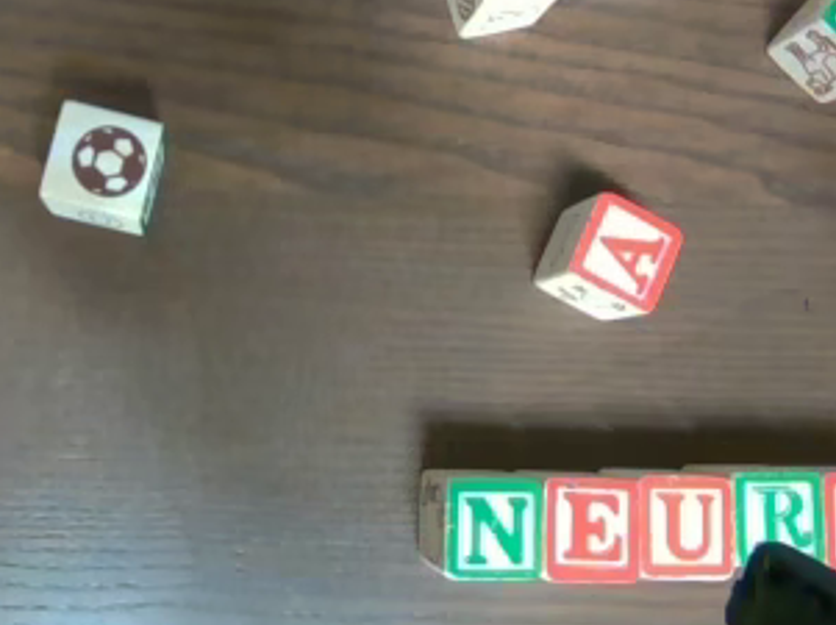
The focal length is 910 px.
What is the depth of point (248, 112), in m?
0.302
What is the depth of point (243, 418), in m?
0.289
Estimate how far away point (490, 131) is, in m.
0.311
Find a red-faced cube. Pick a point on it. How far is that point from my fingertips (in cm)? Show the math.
Where the fingertips would meet: pixel (278, 598), depth ≈ 9.5 cm
Red-faced cube: pixel (604, 268), depth ≈ 27.7 cm
Ahead = object depth − fingertip depth = 27.7 − 9.5 = 18.2 cm
Right of the fingertips ≈ 9.8 cm
Down from the fingertips ≈ -3.7 cm
Total distance = √(ahead² + right² + down²) = √(18.2² + 9.8² + (-3.7)²) = 21.0 cm
